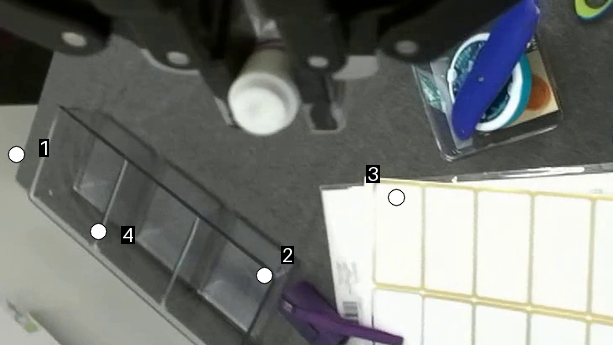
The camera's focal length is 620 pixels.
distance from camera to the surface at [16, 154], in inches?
36.5 in.

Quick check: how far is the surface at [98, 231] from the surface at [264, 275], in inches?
9.0 in.

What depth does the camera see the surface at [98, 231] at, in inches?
30.7 in.

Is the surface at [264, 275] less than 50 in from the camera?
Yes.

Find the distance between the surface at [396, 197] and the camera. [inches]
23.2 in.

